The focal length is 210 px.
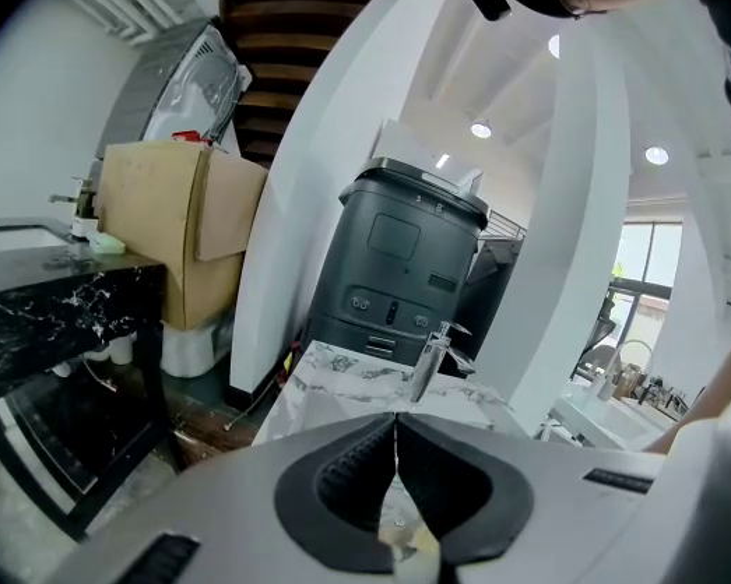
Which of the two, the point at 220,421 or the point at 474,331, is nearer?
the point at 220,421

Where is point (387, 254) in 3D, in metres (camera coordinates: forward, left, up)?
(0.701, -0.073, 0.125)

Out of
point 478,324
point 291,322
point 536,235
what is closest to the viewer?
point 536,235

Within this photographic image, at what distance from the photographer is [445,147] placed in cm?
416.9

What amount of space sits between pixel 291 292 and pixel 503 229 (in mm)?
5991

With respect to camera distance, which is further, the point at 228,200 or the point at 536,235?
the point at 536,235

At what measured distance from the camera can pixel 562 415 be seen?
453mm

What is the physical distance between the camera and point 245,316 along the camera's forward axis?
66.5 centimetres

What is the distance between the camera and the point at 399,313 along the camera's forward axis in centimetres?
73.2

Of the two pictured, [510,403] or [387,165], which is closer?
[510,403]

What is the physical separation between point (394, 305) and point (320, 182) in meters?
0.568

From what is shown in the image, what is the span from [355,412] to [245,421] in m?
0.620

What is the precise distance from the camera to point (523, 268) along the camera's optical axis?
22.80 inches

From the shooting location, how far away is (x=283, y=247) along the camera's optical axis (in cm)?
68.8

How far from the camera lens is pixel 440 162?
4469 millimetres

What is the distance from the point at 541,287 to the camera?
47.7cm

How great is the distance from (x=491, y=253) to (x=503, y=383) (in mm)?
675

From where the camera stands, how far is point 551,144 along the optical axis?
52.9 cm

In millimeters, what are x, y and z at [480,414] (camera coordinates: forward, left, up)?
(380, -250, -271)

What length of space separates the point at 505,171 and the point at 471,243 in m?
5.344

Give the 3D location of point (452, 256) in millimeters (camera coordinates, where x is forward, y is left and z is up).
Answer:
(717, -309, 133)

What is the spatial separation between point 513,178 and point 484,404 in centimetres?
594.4

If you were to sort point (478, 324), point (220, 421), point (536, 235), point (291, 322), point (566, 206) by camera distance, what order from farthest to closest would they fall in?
point (291, 322) → point (478, 324) → point (220, 421) → point (536, 235) → point (566, 206)
